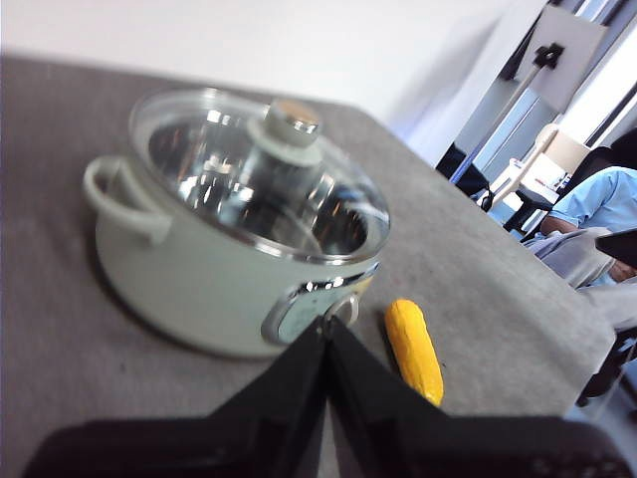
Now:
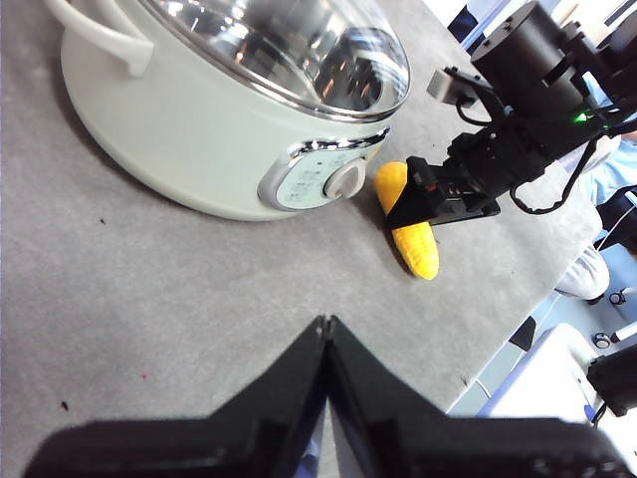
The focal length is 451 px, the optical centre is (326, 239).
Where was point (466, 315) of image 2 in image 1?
hidden
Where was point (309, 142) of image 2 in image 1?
[304, 284]
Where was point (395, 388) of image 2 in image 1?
on the gripper
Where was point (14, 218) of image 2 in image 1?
[46, 373]
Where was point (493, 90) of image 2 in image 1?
moved
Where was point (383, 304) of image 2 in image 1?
hidden
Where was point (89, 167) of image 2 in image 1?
[113, 321]
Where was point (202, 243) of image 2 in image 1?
[212, 383]
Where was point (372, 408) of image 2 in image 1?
on the gripper
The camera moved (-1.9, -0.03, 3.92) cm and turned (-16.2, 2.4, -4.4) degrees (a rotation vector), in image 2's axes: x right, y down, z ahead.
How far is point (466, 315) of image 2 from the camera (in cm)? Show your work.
In image 1: hidden, so can't triangulate
Depth by eye ≈ 47.5 cm
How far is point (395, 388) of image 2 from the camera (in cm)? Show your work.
In image 1: it moves with the camera, so can't triangulate
Depth by eye ≈ 8.8 cm
